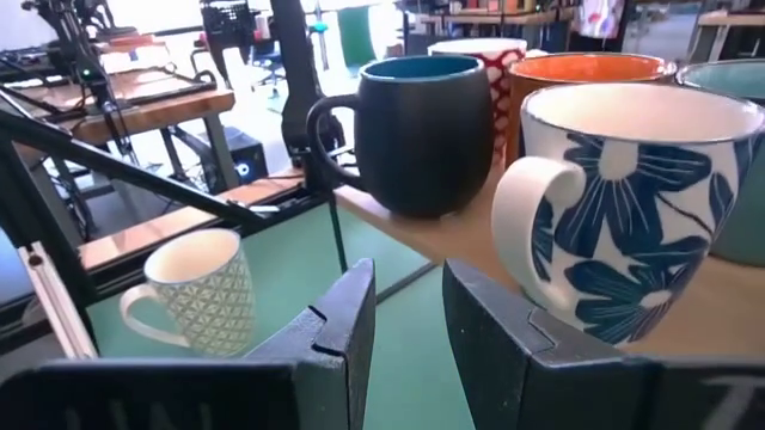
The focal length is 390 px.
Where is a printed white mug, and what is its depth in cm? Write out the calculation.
Location: (221, 317)
Opposite edges: (187, 234), (187, 346)
Size in pixels = 346 - 234 = 112 px
Actual size ~ 10.6 cm
Depth = focal length * actual size / size in pixels = 390 * 10.6 / 112 = 36.9 cm
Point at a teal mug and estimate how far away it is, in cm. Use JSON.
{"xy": [734, 78], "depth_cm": 25.7}
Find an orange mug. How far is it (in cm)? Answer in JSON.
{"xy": [569, 67], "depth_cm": 32.5}
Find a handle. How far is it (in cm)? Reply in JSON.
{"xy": [141, 292], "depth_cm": 32.5}
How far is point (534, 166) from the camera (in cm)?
13.7
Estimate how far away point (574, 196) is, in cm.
14.5
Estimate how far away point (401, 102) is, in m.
0.237
